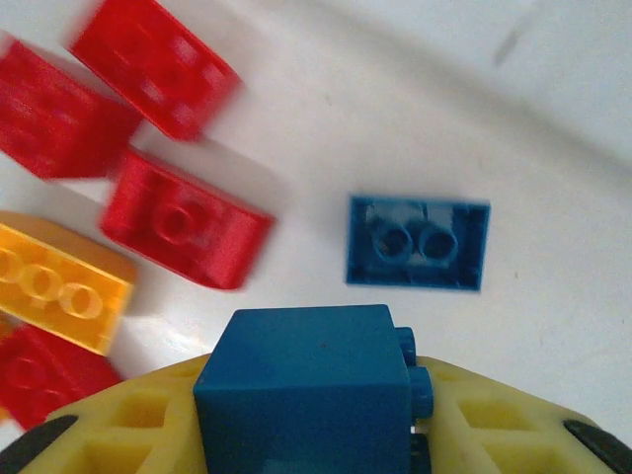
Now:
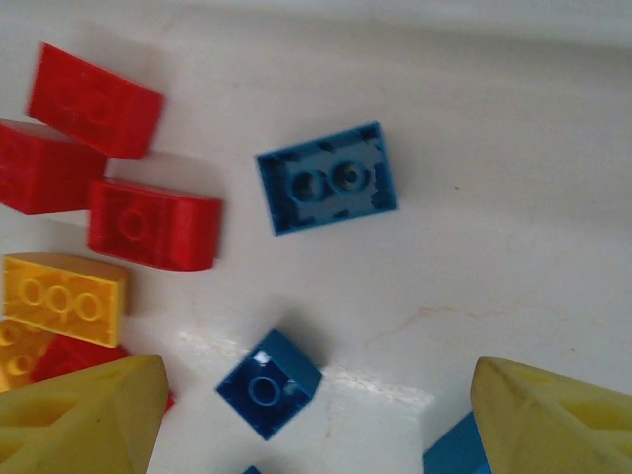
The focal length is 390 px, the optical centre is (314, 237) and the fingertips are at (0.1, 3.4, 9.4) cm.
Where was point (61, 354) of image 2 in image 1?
[24, 346]
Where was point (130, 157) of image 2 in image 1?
[183, 139]
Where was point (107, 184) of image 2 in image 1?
[152, 166]
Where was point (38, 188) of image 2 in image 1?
[72, 151]
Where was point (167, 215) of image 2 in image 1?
[217, 224]
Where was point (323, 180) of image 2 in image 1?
[412, 242]
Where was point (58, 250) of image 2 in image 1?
[42, 214]
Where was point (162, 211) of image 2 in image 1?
[213, 218]
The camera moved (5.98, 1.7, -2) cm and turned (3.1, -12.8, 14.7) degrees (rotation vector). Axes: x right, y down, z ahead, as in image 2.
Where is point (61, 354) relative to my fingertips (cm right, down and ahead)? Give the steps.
Same point in image 1: (24, 346)
Lens distortion: small
With the camera's turn undone = (24, 346) rotated by (-3.1, 12.8, -14.7) degrees = (171, 408)
Disparity in x = 171 - 61 = 110 px
Pixels from centre = 171 - 314 = -143 px
Depth = (focal length * move right - pixels from centre * move ahead) / disparity = (390 * 5.98 - (-143) * (-2)) / 110 = (2332.2 - 286) / 110 = 2046.2 / 110 = 18.6 cm
Right of the camera: about -12.3 cm
Down from the camera: about 5.6 cm
Offset = (right, down, depth) - fingertips = (-12.3, 5.6, 18.6) - (0.1, 3.4, 9.4) = (-12.4, 2.2, 9.2) cm
Would the fingertips close on that exact spot? no
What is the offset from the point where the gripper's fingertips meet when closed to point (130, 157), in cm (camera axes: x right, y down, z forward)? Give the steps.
Same point in image 1: (183, 139)
Lens distortion: small
With the camera's turn undone = (183, 139) rotated by (-3.1, 12.8, -14.7) degrees = (258, 189)
Disparity in x = 258 - 130 = 128 px
Pixels from centre = 258 - 314 = -56 px
Depth = (focal length * move right - pixels from centre * move ahead) / disparity = (390 * 5.98 - (-56) * (-2)) / 128 = (2332.2 - 112) / 128 = 2220.2 / 128 = 17.3 cm
Right of the camera = (x - centre x) * depth / focal length = (130 - 314) * 17.3 / 390 = -8.2 cm
Down from the camera = (y - centre y) * depth / focal length = (157 - 237) * 17.3 / 390 = -3.5 cm
Offset = (right, down, depth) - fingertips = (-8.2, -3.5, 17.3) - (0.1, 3.4, 9.4) = (-8.3, -6.9, 7.9) cm
Would the fingertips close on that exact spot? no
